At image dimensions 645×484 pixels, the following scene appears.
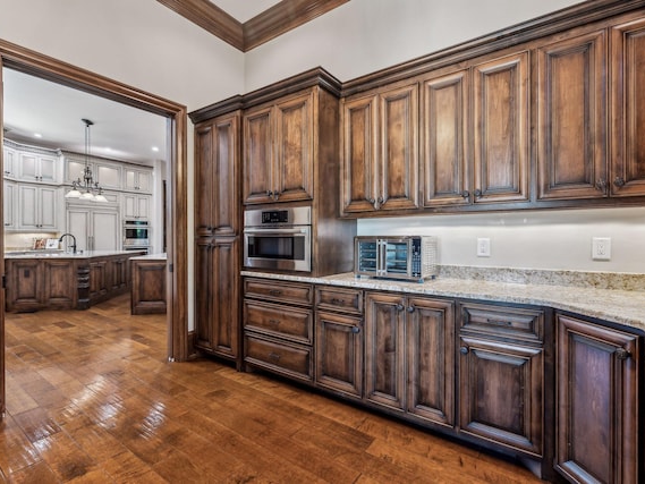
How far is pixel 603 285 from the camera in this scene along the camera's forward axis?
187 centimetres

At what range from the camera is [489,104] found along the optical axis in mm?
1991

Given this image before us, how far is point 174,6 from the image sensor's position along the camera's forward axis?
122 inches

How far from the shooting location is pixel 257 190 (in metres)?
2.82

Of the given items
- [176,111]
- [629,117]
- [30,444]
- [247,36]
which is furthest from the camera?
[247,36]

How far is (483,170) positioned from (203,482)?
2238 mm

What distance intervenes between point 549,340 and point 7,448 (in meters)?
2.87

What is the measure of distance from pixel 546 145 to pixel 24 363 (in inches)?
175

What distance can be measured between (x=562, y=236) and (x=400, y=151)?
3.78ft

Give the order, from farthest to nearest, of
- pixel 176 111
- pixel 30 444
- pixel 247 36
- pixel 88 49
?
pixel 247 36
pixel 176 111
pixel 88 49
pixel 30 444

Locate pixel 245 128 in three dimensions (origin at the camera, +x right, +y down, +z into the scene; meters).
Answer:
(-0.66, -0.97, 2.90)

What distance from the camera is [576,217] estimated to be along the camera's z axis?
6.48 ft

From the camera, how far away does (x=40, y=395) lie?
2.49 meters

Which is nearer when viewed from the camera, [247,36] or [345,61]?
[345,61]

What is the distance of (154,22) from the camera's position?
9.79 feet

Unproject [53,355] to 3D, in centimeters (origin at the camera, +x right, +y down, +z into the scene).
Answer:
(-258, 109, 332)

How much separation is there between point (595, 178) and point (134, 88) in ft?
10.9

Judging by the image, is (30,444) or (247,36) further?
(247,36)

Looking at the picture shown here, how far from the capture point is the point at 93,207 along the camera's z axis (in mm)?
7816

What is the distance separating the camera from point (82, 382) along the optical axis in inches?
106

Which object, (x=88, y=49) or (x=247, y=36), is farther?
(x=247, y=36)

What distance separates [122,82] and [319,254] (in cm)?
213

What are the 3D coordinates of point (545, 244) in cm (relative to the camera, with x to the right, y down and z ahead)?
(141, 1, 207)
